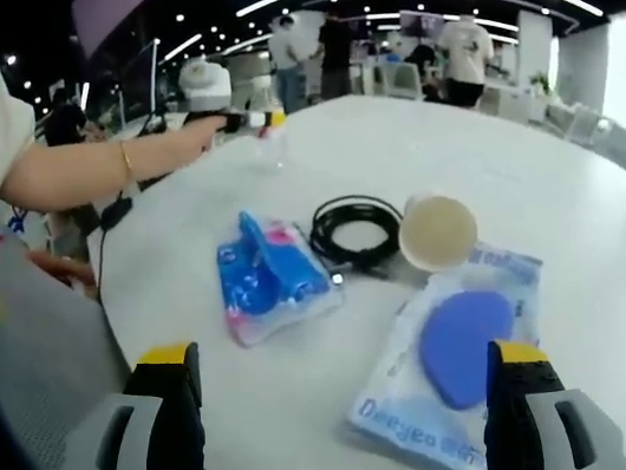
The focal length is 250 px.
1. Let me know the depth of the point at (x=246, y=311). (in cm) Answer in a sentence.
The range from the camera to the point at (x=246, y=311) is 21 centimeters.
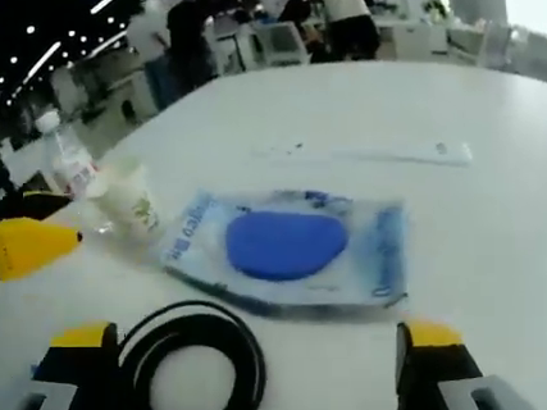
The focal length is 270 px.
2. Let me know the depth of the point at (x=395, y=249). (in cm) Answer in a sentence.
The range from the camera to the point at (x=395, y=249) is 18 centimeters.
